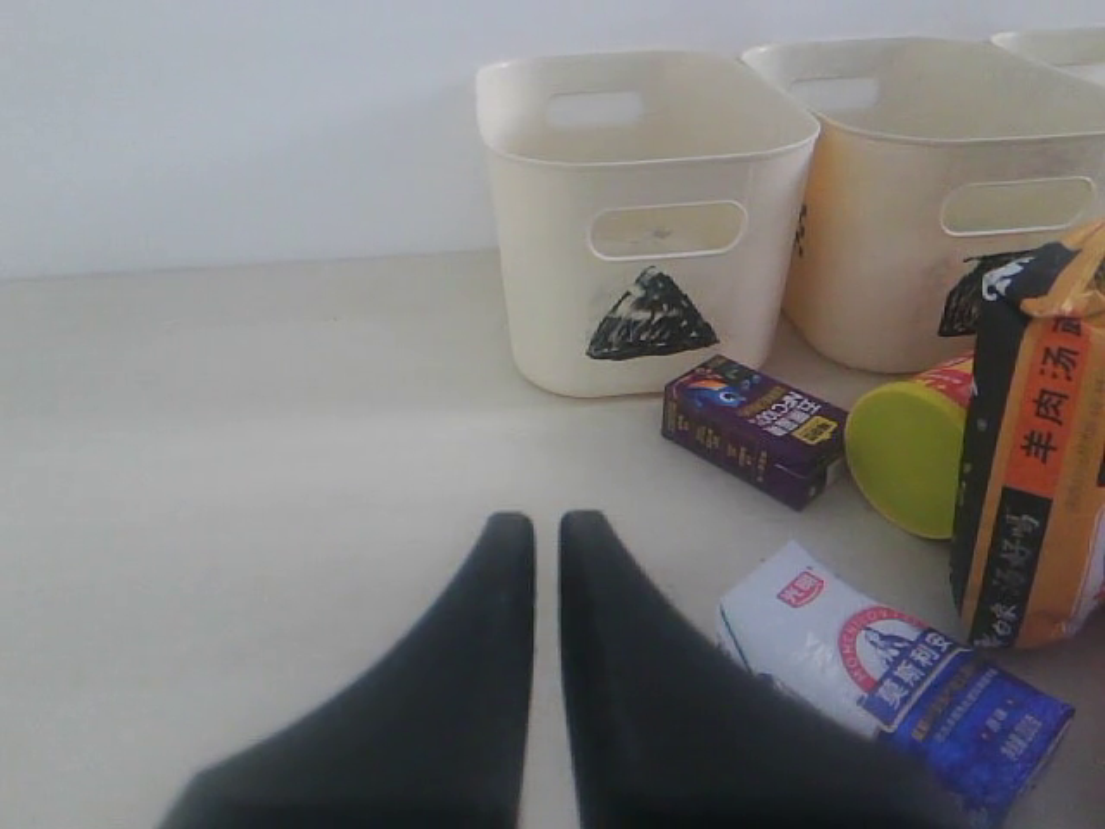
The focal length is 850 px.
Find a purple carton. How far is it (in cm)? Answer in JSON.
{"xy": [769, 432], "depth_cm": 39.8}
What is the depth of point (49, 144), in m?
0.603
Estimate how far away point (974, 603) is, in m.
0.309
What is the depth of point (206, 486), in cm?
42.8
